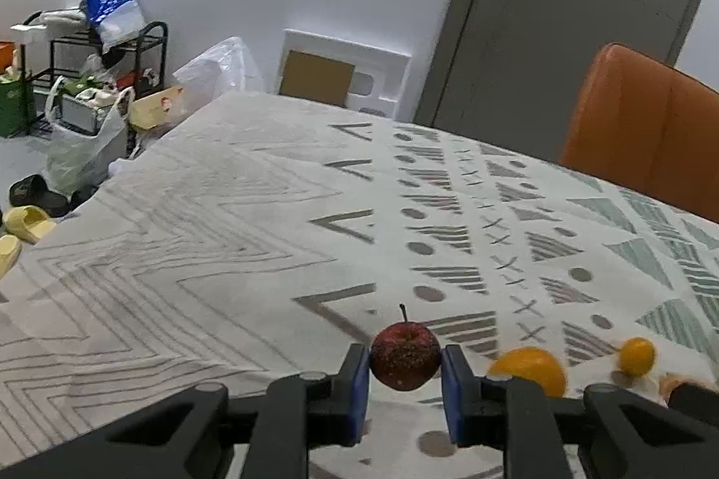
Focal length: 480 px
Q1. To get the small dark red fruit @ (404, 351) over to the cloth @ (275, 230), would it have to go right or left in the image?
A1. left

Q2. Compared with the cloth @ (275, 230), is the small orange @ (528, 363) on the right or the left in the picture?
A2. right

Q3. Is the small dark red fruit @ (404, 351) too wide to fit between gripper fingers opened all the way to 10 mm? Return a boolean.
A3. true

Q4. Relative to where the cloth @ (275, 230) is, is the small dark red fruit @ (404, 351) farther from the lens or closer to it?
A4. closer

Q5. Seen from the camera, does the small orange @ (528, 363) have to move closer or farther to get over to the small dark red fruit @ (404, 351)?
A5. closer

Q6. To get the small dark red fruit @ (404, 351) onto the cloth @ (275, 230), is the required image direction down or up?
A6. up

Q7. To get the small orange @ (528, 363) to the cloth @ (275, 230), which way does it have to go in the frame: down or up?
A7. up

